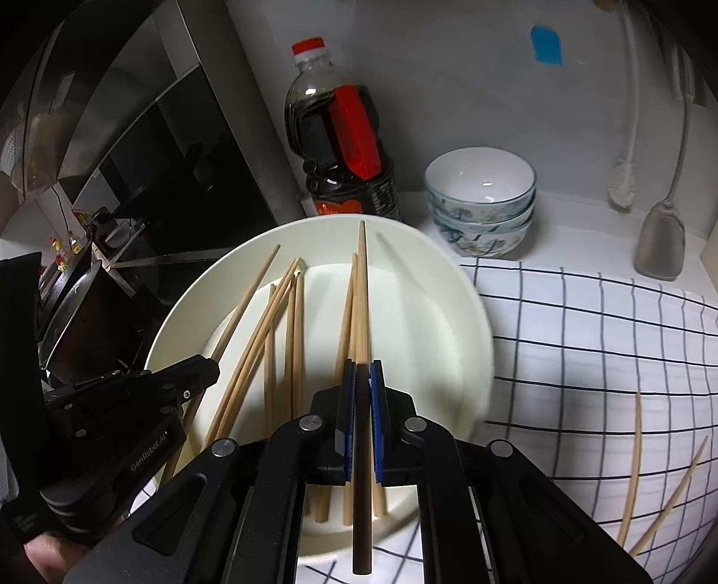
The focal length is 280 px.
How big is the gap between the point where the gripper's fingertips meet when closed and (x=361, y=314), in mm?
39

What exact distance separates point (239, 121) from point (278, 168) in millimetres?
98

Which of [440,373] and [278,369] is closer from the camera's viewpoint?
[440,373]

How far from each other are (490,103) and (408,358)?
0.290 meters

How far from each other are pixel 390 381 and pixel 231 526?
0.553 feet

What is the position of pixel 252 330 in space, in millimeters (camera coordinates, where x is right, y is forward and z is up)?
(-113, 271, -25)

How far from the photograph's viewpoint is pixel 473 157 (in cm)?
25.7

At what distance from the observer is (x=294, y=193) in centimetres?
38.9

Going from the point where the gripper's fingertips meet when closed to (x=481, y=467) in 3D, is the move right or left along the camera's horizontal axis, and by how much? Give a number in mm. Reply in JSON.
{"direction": "right", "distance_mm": 34}

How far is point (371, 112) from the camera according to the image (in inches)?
8.65

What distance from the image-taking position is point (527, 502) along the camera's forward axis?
0.154ft

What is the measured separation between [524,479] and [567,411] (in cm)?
17.4

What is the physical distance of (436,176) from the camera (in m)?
0.253

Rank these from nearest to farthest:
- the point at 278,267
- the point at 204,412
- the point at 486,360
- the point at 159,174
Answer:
the point at 486,360
the point at 204,412
the point at 278,267
the point at 159,174

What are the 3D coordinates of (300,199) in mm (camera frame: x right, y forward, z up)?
(-95, 405, 168)

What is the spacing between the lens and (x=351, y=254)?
28.4cm

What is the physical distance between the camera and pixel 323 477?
0.217 feet

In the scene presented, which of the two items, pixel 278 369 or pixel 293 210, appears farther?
pixel 293 210

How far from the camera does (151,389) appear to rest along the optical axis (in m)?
0.120

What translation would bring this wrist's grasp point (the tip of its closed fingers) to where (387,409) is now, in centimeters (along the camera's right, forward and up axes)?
(0.8, -4.1, 0.2)

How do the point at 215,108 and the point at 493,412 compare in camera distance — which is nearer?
the point at 493,412

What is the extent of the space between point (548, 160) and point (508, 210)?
0.467 feet

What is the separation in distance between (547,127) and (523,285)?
0.196m

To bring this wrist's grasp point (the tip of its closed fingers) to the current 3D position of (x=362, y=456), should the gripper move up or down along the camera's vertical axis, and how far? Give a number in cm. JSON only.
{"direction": "down", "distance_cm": 1.8}

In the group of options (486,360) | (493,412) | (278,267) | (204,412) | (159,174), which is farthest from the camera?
(159,174)

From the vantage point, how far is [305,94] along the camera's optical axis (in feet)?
0.657

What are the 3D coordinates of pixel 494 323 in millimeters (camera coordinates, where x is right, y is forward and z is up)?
(122, 231, -15)
